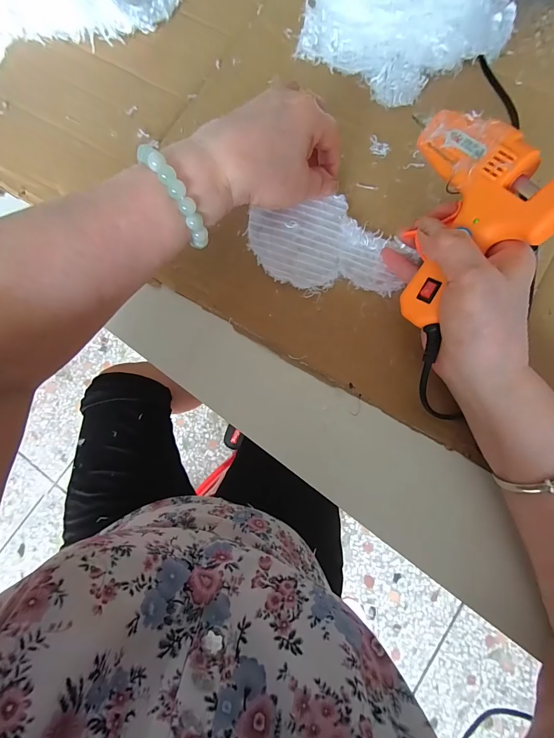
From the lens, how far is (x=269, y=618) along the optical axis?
8.62 inches

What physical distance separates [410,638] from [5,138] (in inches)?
50.72

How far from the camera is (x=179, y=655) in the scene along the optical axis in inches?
7.86

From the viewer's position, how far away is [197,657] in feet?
0.666

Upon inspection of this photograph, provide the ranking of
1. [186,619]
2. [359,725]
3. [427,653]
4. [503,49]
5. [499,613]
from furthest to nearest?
[427,653] > [503,49] > [499,613] > [186,619] > [359,725]

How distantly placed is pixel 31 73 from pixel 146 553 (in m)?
0.454

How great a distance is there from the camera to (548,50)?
0.312m

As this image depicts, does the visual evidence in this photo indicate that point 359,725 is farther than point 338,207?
No

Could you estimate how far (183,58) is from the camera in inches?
13.12

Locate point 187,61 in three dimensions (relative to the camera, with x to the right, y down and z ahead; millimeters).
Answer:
(-87, -302, 332)

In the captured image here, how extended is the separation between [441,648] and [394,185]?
116.9 centimetres

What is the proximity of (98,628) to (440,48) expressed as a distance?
1.604 feet

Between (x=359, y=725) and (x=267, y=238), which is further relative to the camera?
(x=267, y=238)

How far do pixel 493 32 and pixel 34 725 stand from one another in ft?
1.815

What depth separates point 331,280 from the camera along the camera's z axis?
272mm

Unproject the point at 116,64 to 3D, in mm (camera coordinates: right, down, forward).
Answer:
(-156, -298, 332)

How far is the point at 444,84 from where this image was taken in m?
0.303

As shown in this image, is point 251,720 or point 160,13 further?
point 160,13

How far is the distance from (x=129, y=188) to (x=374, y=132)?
23.5 cm

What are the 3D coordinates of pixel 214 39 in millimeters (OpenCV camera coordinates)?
(-61, -328, 336)

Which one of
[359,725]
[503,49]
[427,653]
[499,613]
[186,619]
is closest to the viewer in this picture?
[359,725]

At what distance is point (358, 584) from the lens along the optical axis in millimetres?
943

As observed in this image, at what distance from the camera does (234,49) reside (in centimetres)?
33.0
